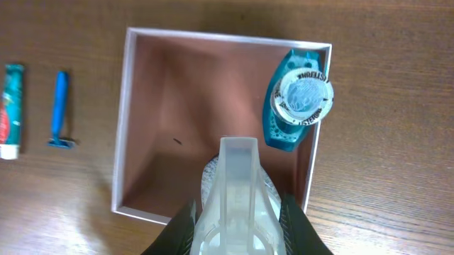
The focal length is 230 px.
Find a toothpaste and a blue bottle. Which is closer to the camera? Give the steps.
Toothpaste: pixel (11, 98), depth ≈ 34.5 cm
Blue bottle: pixel (300, 93), depth ≈ 12.3 cm
Compare the depths: 12.3 < 34.5
Closer: blue bottle
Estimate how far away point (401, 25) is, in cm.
26.7
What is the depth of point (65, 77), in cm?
33.7
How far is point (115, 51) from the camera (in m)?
0.330
